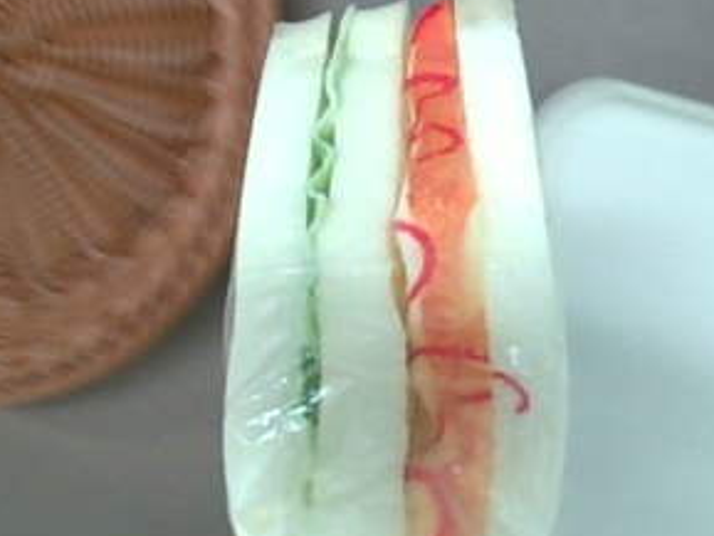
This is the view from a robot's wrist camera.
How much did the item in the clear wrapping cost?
I can't tell from the photo.
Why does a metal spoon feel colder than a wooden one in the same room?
Metal conducts heat away from your hand faster than wood does.
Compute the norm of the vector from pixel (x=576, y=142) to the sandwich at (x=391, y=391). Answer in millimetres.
291
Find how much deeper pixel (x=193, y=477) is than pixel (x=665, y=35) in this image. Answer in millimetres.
67
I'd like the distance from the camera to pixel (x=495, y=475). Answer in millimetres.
128
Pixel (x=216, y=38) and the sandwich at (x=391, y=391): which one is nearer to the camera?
sandwich at (x=391, y=391)
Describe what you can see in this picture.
A wrapped sandwich with white bread stands in the middle, showing a green leafy layer and an orange-red filling with thin pinkish-red strips. To its left is part of a brown woven basket, and to its right is part of a pale, smooth object with a rounded corner. They are all on a grey surface.
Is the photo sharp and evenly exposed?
No, it's somewhat blurry, and the pale areas look very bright.
